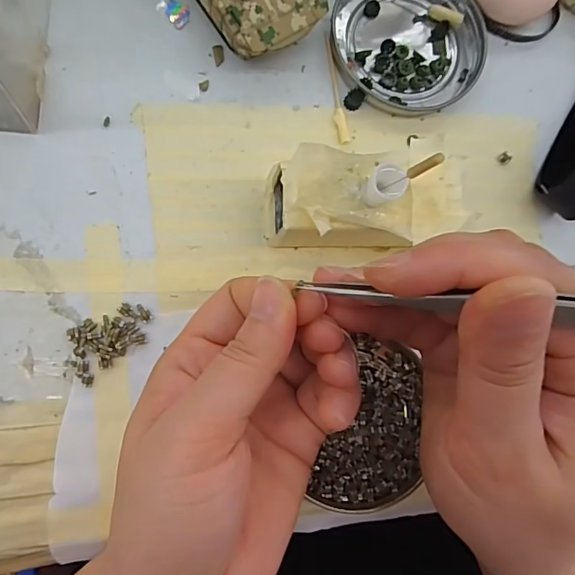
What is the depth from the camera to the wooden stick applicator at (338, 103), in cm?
23.0
